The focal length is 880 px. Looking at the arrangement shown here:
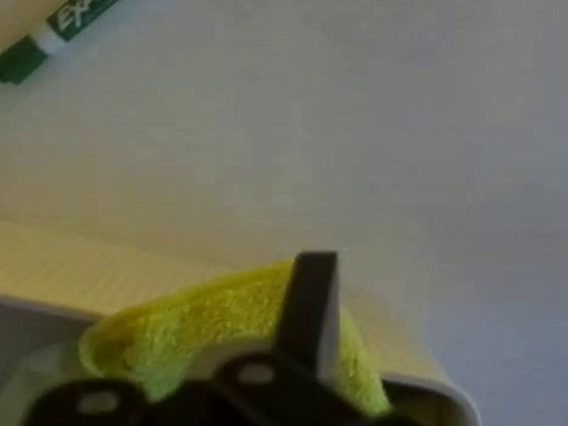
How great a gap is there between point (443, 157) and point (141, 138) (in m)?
0.173

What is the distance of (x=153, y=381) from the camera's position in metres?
0.356

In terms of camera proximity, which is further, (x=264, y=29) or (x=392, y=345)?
(x=264, y=29)

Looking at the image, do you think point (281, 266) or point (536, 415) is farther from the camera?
point (536, 415)

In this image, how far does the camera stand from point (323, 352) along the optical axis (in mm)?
132

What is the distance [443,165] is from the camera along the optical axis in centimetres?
51.1

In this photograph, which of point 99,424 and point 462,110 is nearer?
point 99,424

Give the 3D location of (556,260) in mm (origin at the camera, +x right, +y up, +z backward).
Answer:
(163, -29, -517)

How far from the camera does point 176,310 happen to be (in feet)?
1.153

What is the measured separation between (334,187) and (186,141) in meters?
0.088

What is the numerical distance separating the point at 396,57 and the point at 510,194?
0.348 ft

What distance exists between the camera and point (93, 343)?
1.186ft

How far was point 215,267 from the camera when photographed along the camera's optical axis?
52.3 centimetres

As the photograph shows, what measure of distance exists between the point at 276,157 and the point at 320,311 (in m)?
0.383

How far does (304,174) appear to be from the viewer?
0.516 meters

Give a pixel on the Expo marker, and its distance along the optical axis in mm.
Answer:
(91, 4), 489 mm

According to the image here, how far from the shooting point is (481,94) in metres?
0.503

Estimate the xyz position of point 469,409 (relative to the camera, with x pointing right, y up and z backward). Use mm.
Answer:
(78, -83, -370)
